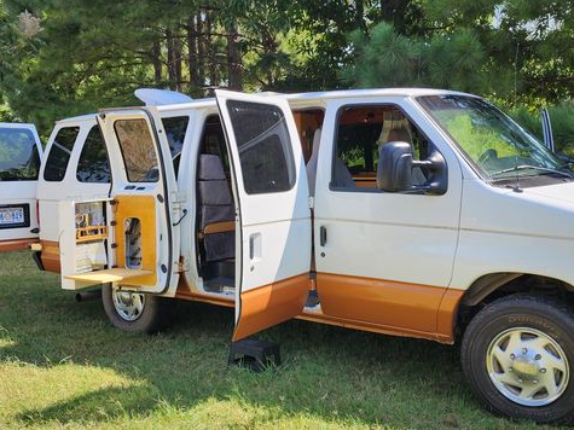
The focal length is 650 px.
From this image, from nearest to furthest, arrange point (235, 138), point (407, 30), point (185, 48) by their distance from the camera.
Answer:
point (235, 138), point (407, 30), point (185, 48)

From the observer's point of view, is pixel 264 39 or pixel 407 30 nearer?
pixel 407 30

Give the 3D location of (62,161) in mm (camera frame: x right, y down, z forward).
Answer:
(-2435, -584, 7041)

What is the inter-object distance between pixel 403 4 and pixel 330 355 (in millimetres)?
6028

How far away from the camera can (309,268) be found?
5015 millimetres

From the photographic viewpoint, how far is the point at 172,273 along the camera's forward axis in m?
5.52

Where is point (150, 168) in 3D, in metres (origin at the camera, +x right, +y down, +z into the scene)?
(-1.29, -0.44, 6.15)

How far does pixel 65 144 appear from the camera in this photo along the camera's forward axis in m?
7.03

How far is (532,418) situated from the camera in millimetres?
4024

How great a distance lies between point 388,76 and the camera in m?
7.02

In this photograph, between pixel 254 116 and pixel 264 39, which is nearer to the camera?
pixel 254 116

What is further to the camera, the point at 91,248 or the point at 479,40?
the point at 479,40

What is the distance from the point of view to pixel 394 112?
484 cm

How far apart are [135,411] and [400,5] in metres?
7.18

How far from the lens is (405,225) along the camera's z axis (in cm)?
452

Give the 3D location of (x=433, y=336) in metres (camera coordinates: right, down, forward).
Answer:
(1.01, 0.84, 4.47)

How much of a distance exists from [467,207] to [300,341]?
86.0 inches

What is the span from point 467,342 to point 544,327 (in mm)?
509

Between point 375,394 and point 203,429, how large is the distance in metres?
1.22

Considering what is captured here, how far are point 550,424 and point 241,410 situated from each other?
1974mm

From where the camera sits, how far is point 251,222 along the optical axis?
4.51 metres

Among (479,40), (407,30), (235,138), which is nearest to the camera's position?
(235,138)

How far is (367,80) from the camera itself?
713cm
